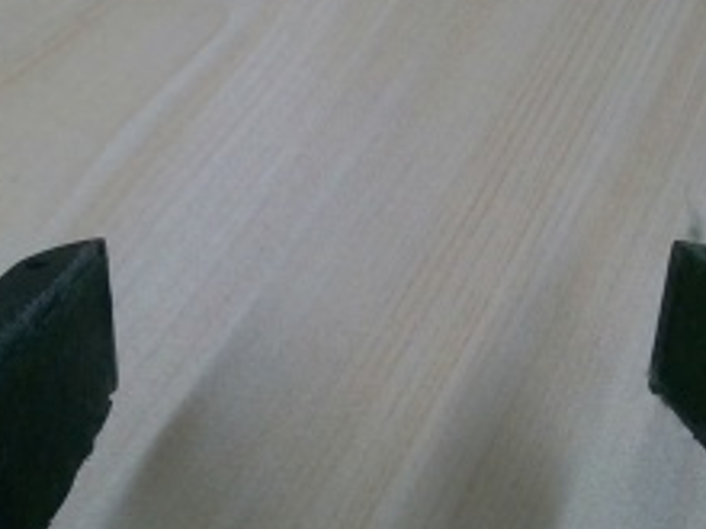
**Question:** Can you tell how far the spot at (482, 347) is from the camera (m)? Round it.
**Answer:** Depth: 0.13 meters.

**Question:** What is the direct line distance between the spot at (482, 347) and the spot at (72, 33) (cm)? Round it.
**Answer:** Around 12 centimeters.

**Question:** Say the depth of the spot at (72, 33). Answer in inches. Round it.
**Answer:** Looks like 6 inches.

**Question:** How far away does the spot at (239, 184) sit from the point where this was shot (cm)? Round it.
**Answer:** Looks like 14 centimeters.

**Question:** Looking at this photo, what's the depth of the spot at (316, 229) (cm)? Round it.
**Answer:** Maybe 14 centimeters.

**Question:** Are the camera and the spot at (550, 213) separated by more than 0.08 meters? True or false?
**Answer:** True.

